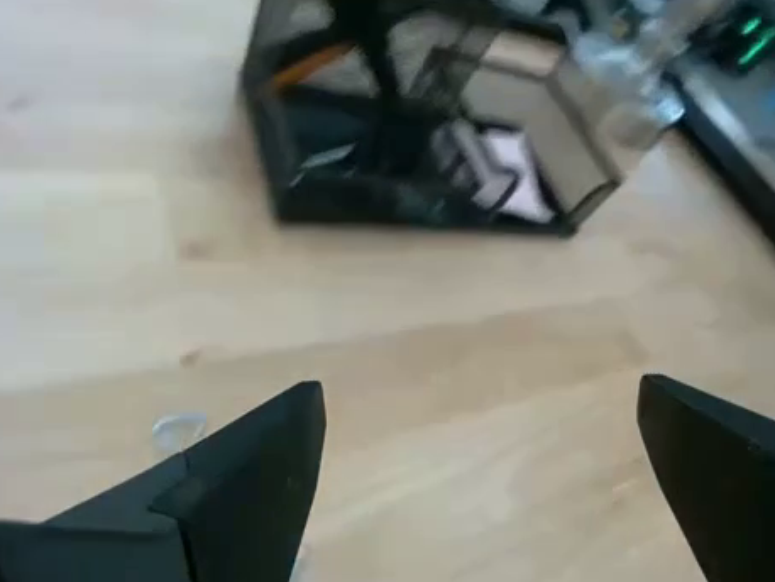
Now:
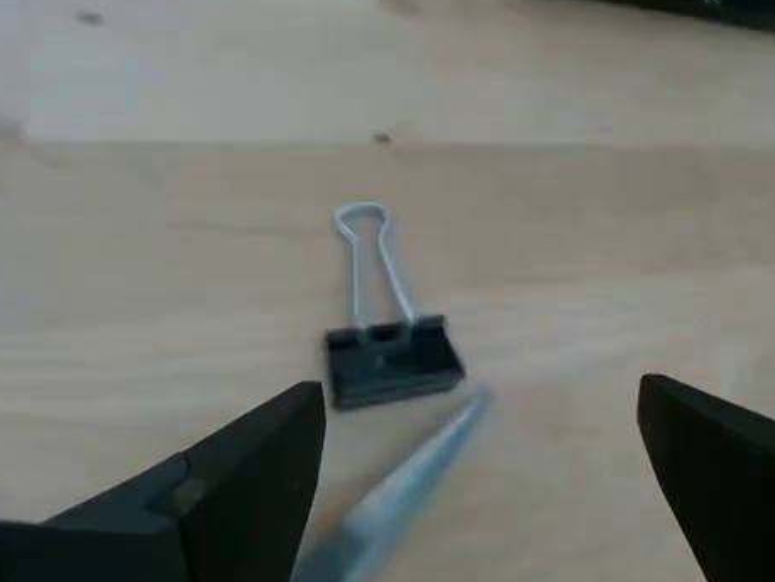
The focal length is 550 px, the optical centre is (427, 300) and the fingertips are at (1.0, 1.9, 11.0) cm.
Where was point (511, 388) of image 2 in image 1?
[327, 542]
